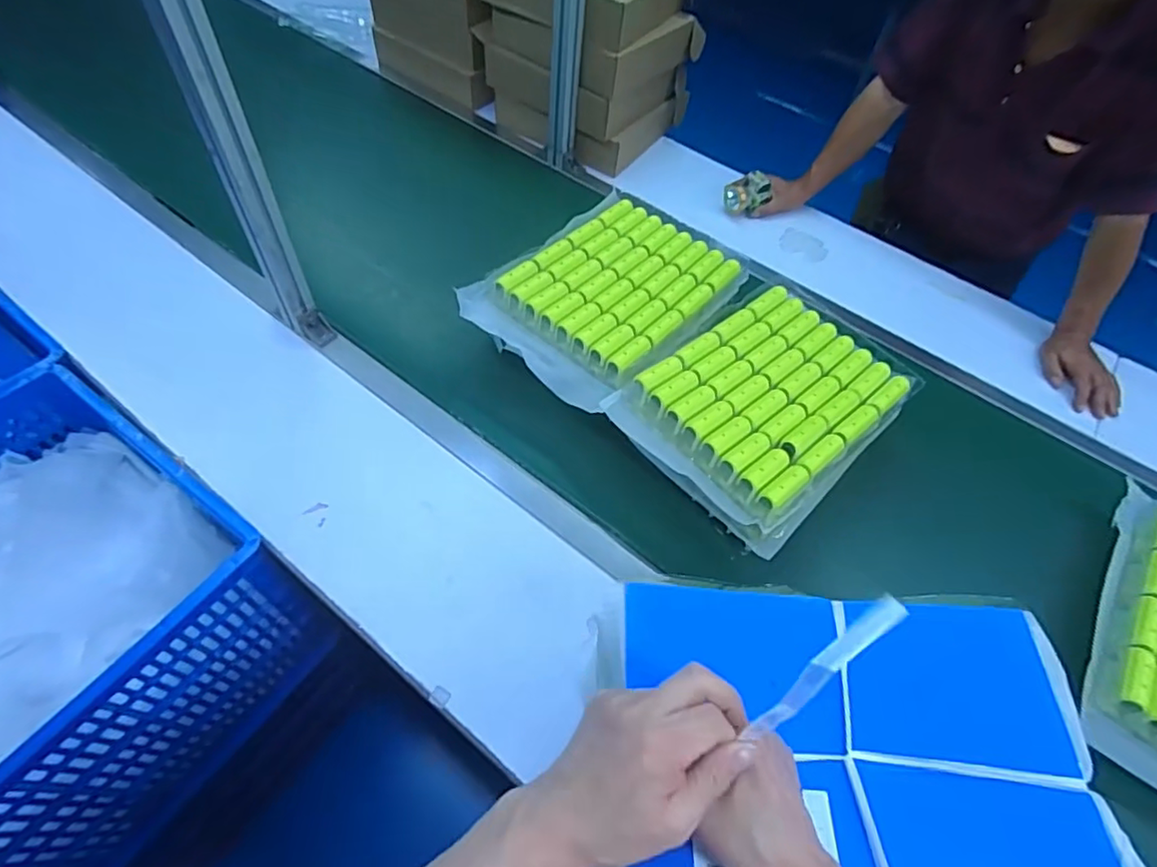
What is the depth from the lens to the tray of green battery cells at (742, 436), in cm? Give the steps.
Edge pixels: (837, 316), (682, 490)
Real span across the view: about 33.6 cm
Apparent span = sqrt((837 - 682)^2 + (490 - 316)^2) = 233 px
Focal length: about 590 px
Distance = focal length * real span / apparent span = 590 * 33.6 / 233 = 85.1 cm
